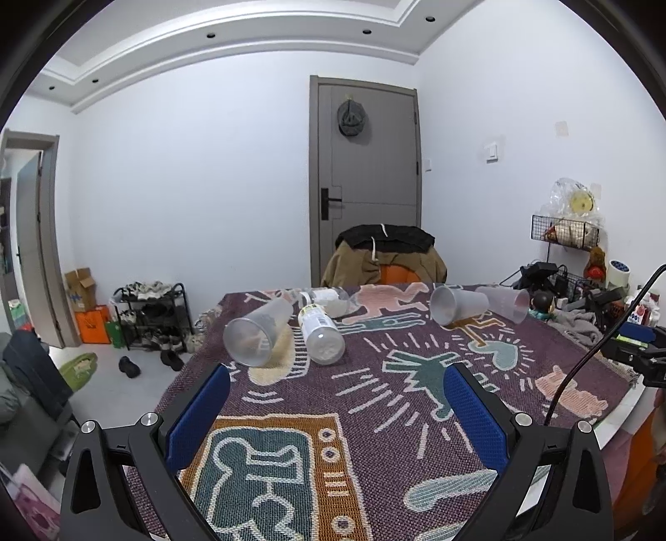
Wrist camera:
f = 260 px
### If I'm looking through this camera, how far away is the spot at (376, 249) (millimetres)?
1259

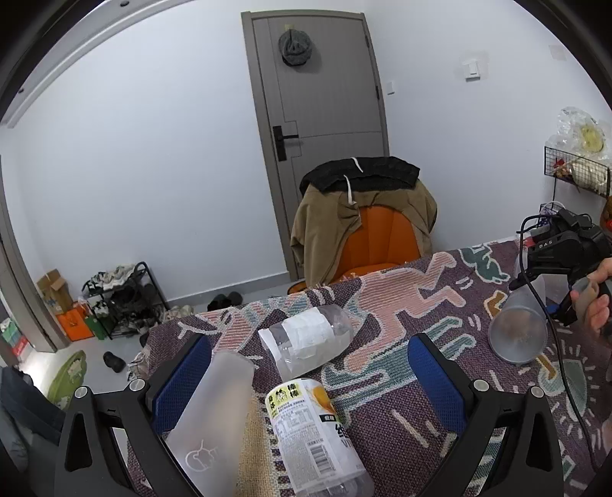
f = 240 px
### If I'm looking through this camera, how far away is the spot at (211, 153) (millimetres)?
1268

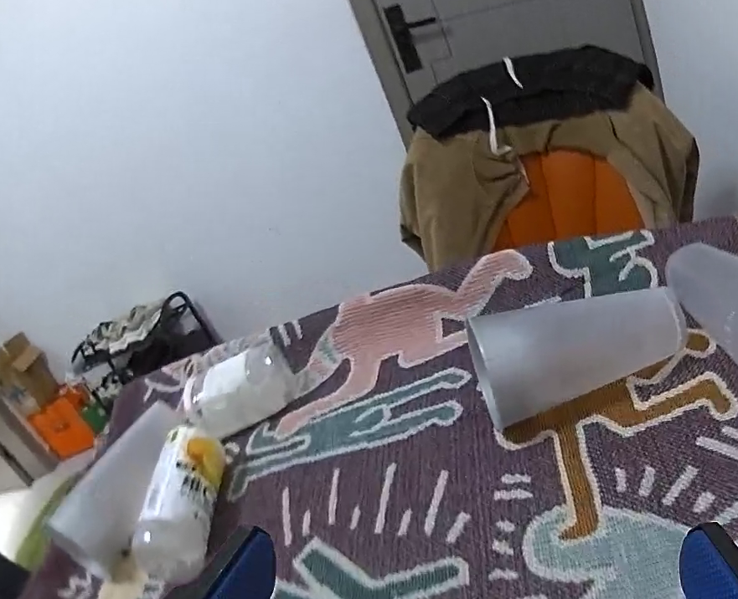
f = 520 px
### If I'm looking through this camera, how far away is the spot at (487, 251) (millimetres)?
1074

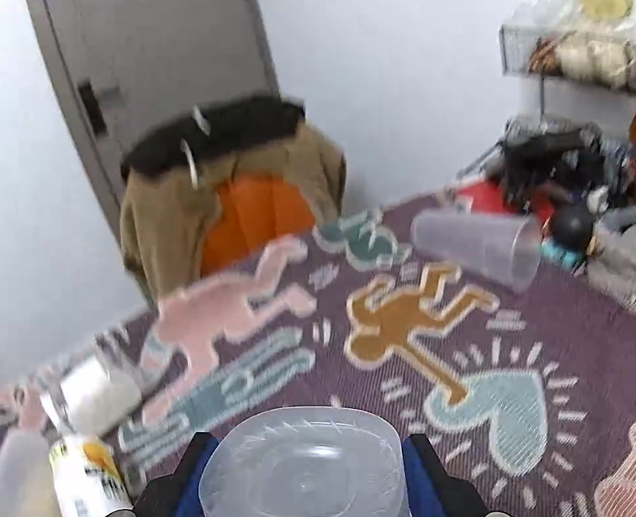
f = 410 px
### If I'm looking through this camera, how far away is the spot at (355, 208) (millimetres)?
1658

